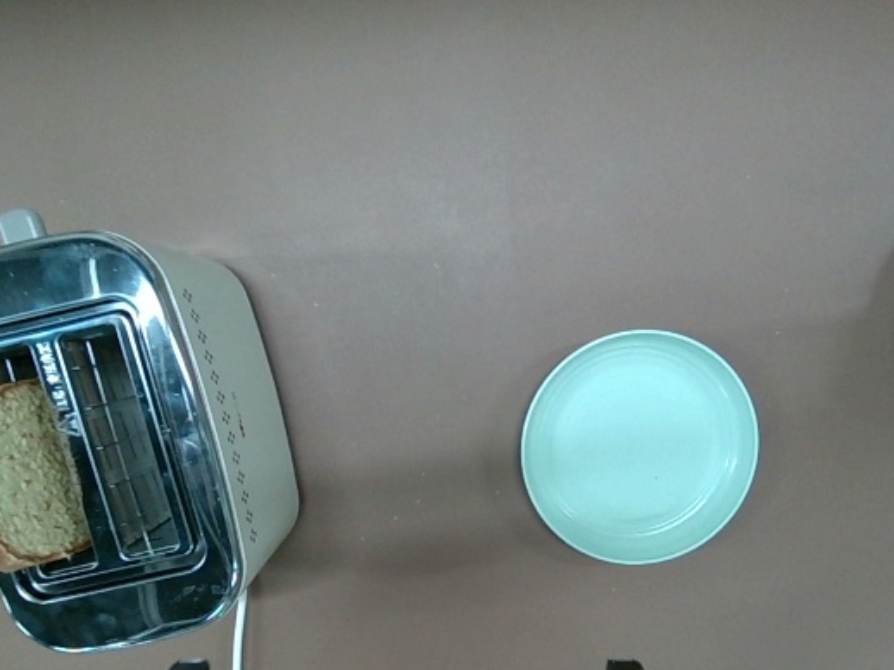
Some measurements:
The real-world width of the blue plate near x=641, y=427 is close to 198 mm.
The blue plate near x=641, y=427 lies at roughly 569 mm from the camera.
